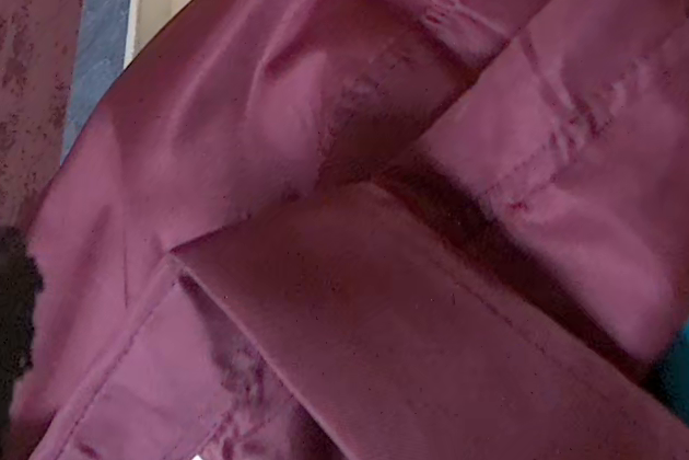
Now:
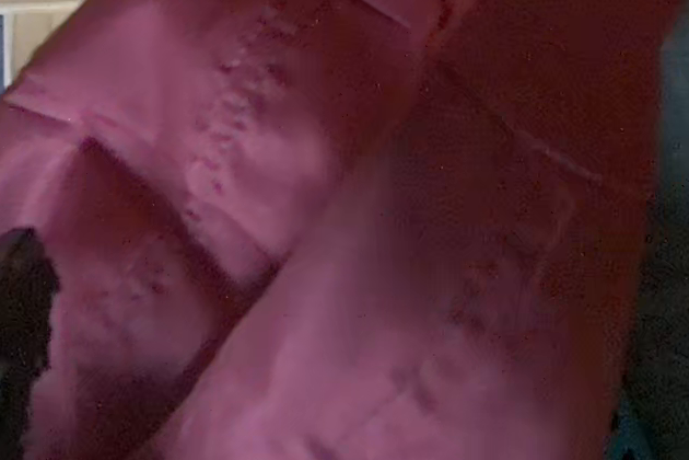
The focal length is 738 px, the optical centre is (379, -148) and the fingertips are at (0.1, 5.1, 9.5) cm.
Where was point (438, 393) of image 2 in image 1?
[668, 64]
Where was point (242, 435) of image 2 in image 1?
[523, 93]
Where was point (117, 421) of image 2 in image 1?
[373, 147]
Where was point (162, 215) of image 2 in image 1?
[406, 20]
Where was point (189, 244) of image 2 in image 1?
[430, 38]
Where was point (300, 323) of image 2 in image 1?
[580, 21]
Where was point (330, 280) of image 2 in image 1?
out of view
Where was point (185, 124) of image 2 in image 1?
out of view
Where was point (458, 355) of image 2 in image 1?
out of view
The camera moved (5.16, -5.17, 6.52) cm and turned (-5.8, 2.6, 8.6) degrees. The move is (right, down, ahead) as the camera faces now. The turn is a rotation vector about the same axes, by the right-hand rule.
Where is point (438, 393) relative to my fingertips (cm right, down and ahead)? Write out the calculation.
Same point in image 1: (668, 64)
Lens distortion: small
With the camera's turn undone = (668, 64) rotated by (5.8, -2.6, -8.6) degrees = (646, -58)
Parallax in y = -58 - 393 = -451 px
Pixels from centre = -58 - (-148) = 90 px
Depth = (focal length * move down - pixels from centre * move ahead) / parallax = (738 * (-5.17) - 90 * 6.52) / (-451) = (-3815.46 - 586.8) / (-451) = -4402.26 / (-451) = 9.8 cm
Right of the camera ~ 0.8 cm
Down from the camera ~ 6.7 cm
From the fingertips = (right, down, depth) - fingertips = (0.8, 6.7, 9.8) - (0.1, 5.1, 9.5) = (0.7, 1.6, 0.3) cm
Between the fingers? maybe
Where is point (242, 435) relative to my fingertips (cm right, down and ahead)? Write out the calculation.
Same point in image 1: (523, 93)
Lens distortion: small
With the camera's turn undone = (523, 93) rotated by (5.8, -2.6, -8.6) degrees = (513, -9)
Parallax in y = -9 - 435 = -444 px
Pixels from centre = -9 - (-148) = 139 px
Depth = (focal length * move down - pixels from centre * move ahead) / parallax = (738 * (-5.17) - 139 * 6.52) / (-444) = (-3815.46 - 906.28) / (-444) = -4721.74 / (-444) = 10.6 cm
Right of the camera ~ -2.0 cm
Down from the camera ~ 7.8 cm
From the fingertips = (right, down, depth) - fingertips = (-2.0, 7.8, 10.6) - (0.1, 5.1, 9.5) = (-2.1, 2.7, 1.1) cm
Between the fingers? no
